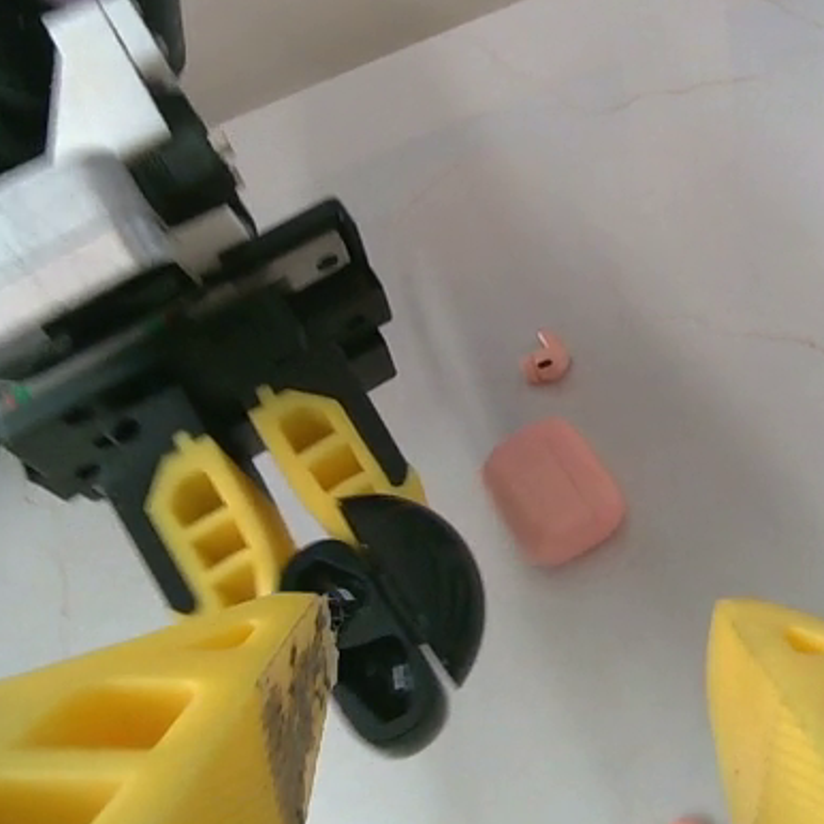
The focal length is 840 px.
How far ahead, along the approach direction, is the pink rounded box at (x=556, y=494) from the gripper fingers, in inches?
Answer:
7.7 in
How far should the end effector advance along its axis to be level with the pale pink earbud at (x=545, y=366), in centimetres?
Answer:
27.0 cm
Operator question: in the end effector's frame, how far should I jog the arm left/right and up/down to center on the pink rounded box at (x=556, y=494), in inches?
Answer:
right: 0.6 in, down: 5.1 in
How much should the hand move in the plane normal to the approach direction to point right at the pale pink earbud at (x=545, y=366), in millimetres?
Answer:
right: 14 mm, down: 113 mm
